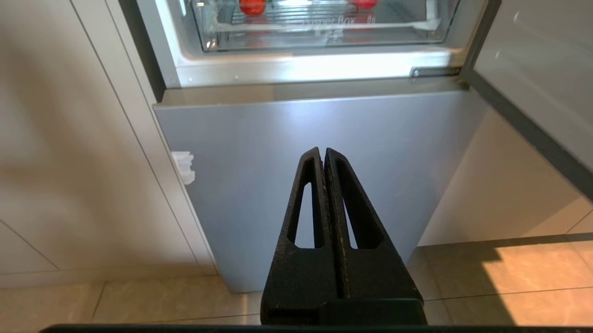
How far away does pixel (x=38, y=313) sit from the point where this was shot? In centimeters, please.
103.0 cm

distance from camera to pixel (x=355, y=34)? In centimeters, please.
56.2 cm

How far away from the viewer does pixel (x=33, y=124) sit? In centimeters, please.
61.8 cm

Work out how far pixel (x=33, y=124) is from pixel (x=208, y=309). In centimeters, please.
76.7 cm

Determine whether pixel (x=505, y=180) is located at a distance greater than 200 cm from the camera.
No

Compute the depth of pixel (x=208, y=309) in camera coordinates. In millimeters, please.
1049 mm

